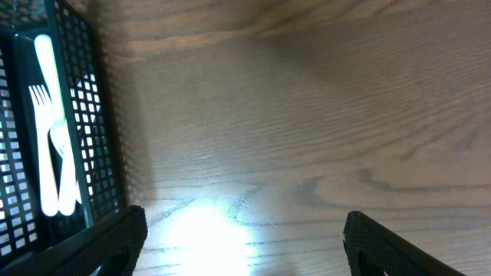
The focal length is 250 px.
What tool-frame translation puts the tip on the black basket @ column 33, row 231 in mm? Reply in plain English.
To touch the black basket @ column 33, row 231, the robot must shift its gripper 249 mm left, 151 mm down and 145 mm forward.
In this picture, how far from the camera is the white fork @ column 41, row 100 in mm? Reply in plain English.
The range from the camera to the white fork @ column 41, row 100 is 295 mm.
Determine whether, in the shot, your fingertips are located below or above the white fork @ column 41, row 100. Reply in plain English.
The fingertips appear below the white fork @ column 41, row 100 in the shot.
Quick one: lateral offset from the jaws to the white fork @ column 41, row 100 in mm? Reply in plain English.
The sideways correction needed to align the end effector with the white fork @ column 41, row 100 is 243 mm left.
